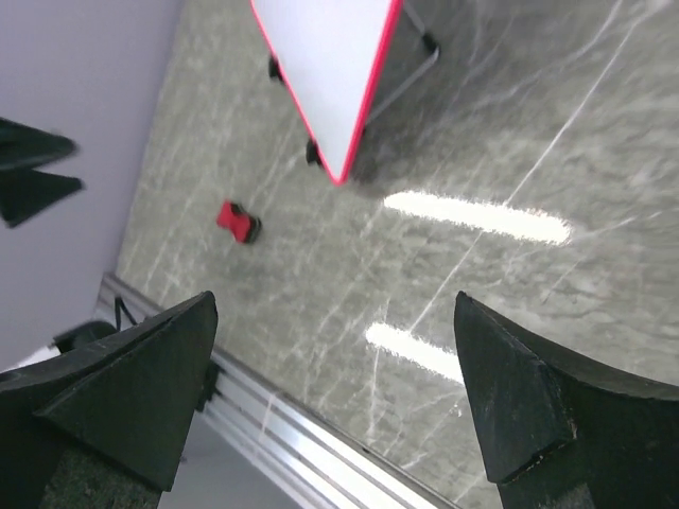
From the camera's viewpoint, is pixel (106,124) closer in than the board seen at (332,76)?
No
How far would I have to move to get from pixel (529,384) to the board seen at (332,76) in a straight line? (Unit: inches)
14.7
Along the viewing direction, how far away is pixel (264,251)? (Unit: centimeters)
53.3
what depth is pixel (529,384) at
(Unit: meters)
0.085
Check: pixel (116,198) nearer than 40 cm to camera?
No
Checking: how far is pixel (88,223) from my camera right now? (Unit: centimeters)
75.2
